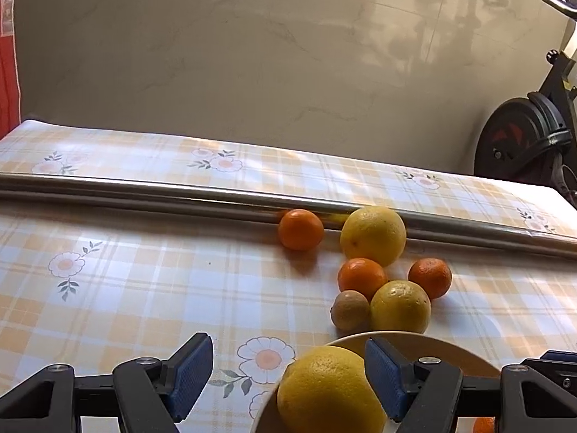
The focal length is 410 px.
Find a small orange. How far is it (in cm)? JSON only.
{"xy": [299, 231], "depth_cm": 34.5}
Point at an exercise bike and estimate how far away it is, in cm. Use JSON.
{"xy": [530, 139], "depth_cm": 115.1}
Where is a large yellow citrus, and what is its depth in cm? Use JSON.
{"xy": [328, 406], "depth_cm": 18.2}
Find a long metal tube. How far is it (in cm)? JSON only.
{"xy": [185, 200], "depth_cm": 36.1}
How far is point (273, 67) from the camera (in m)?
1.364
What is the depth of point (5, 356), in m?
0.217
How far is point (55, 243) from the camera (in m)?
0.311
